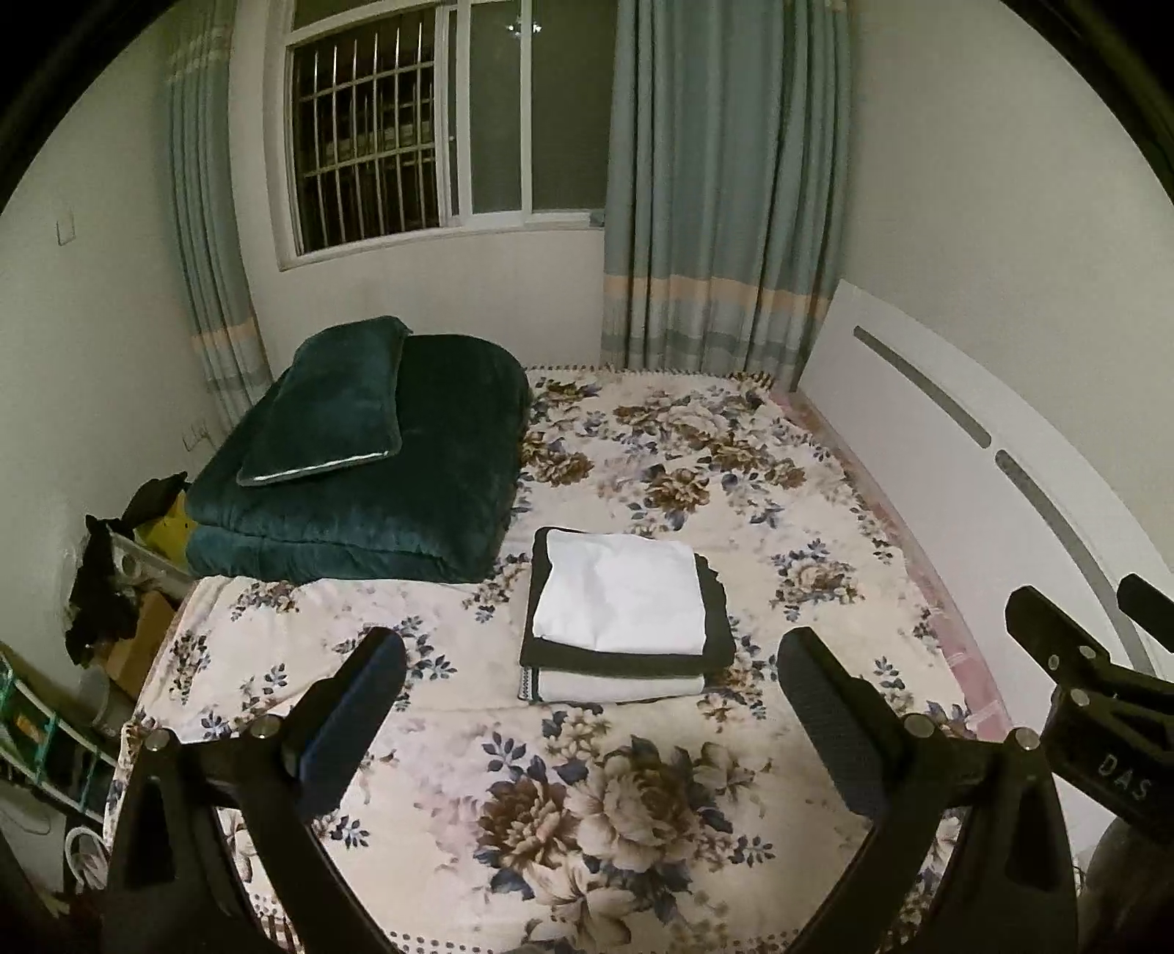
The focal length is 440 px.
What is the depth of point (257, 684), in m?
0.612
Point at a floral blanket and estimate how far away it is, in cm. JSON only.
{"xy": [491, 823], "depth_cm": 51.1}
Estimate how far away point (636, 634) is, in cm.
62.2
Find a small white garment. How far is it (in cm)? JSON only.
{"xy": [617, 591], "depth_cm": 66.6}
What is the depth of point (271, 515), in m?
0.794
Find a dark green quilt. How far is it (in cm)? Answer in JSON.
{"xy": [425, 511], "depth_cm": 82.0}
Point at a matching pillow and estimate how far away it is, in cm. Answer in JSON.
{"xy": [332, 412], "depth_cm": 89.8}
